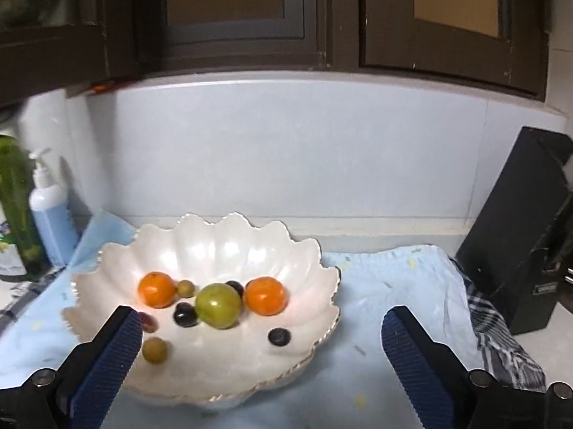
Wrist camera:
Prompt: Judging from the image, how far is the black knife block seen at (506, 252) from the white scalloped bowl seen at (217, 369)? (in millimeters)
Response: 343

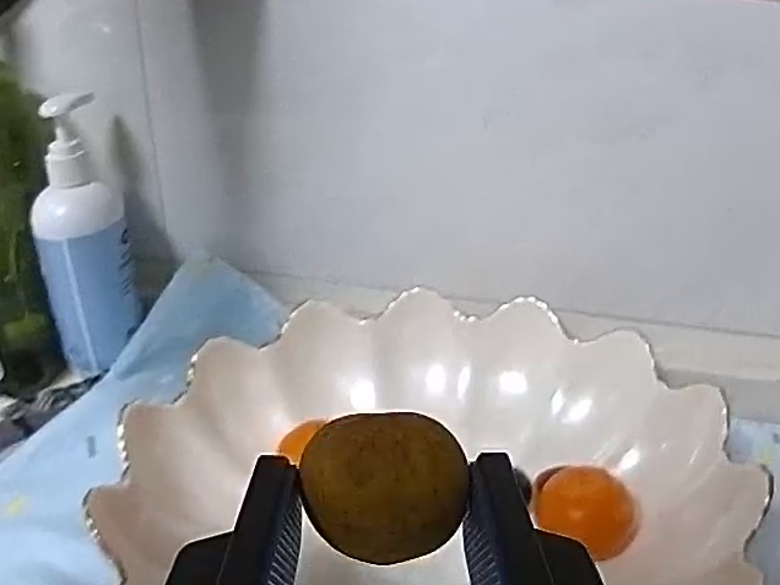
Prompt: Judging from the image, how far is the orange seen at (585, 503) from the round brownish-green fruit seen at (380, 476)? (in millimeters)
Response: 235

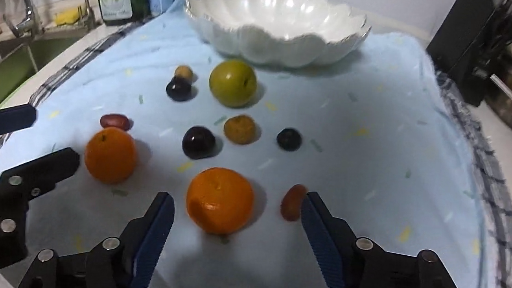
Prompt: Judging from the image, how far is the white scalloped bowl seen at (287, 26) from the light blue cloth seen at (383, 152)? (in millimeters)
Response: 302

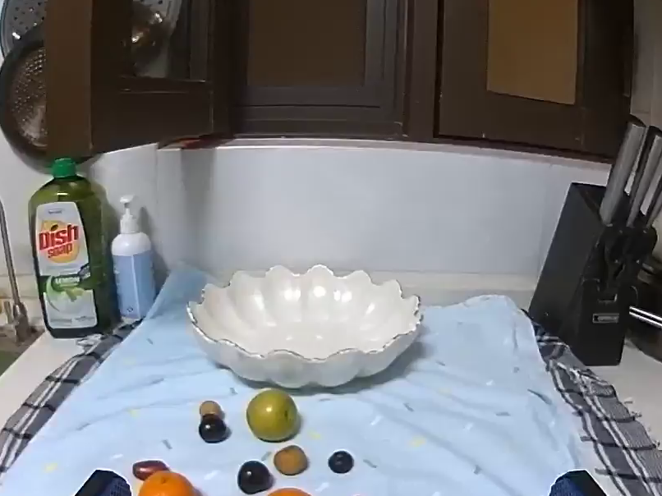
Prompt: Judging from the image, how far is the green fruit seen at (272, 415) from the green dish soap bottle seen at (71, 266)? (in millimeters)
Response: 379

